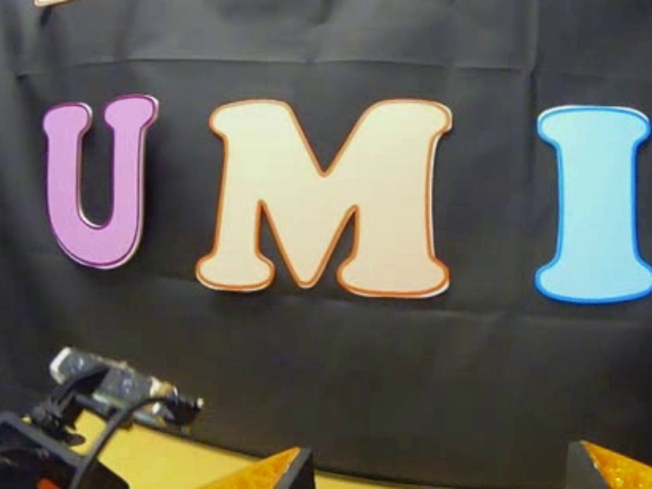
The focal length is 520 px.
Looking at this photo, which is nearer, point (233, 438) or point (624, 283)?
point (624, 283)

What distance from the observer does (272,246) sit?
0.76 metres

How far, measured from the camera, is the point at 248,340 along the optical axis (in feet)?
2.54

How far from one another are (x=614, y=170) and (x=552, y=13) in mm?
304

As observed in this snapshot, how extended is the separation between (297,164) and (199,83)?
0.24 m

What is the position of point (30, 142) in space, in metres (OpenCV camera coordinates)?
(-0.618, -0.221, 0.895)

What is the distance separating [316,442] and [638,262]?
575 millimetres

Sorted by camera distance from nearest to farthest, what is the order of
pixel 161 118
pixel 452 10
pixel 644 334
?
pixel 644 334 < pixel 452 10 < pixel 161 118

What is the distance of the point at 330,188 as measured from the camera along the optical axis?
0.74m

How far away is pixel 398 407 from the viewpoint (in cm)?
71.1

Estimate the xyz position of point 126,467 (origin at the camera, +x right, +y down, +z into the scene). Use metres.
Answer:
(-0.349, 0.404, 0.717)

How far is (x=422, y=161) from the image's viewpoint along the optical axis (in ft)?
2.34

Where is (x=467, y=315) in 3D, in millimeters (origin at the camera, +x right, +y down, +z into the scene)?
(195, 114, 683)

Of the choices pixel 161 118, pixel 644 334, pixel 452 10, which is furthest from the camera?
pixel 161 118

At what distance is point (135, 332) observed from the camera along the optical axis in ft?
2.71

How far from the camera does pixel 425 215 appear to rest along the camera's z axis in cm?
70.9

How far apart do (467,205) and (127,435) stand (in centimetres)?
74.4

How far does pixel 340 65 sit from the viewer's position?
0.75 metres

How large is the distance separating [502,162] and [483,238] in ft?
0.42

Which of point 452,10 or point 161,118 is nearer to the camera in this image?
point 452,10

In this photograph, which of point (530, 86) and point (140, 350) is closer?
point (530, 86)

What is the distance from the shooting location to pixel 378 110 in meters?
0.73

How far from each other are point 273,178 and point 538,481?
662 millimetres
